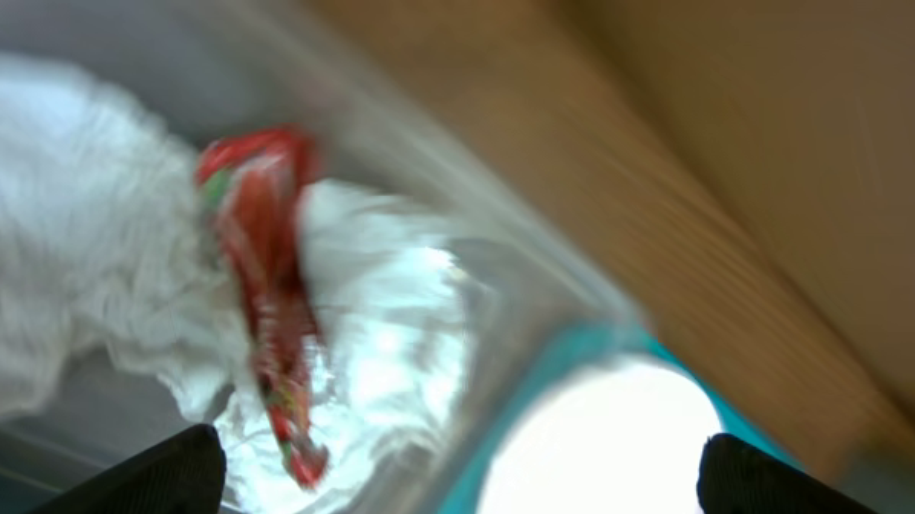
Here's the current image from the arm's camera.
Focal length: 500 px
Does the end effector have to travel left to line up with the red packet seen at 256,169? Yes.
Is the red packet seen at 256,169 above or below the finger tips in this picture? Above.
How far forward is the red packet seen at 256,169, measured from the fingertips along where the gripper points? Approx. 112 millimeters.
